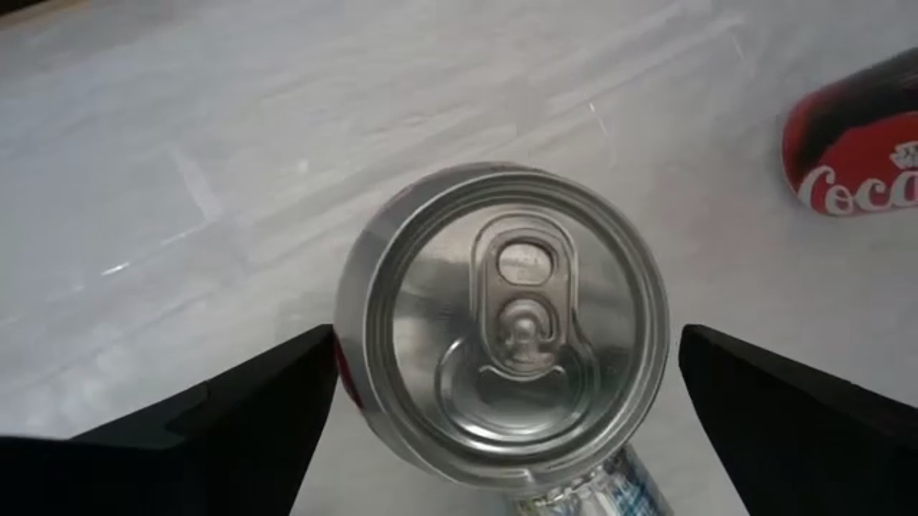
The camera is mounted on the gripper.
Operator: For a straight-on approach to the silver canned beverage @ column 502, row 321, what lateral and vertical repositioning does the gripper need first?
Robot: 0.1 in to the left; 0.5 in up.
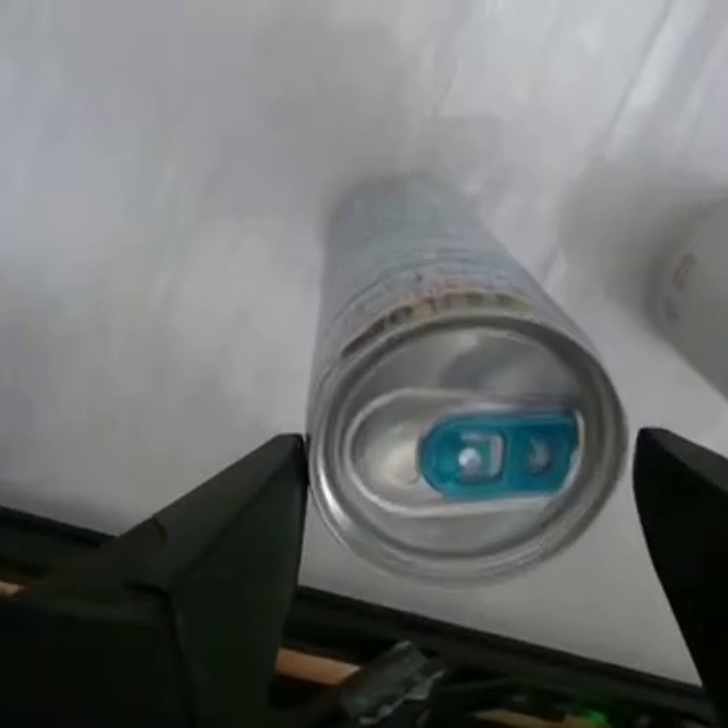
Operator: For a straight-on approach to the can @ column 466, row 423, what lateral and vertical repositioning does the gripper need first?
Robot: 0.1 in to the left; 0.4 in up.
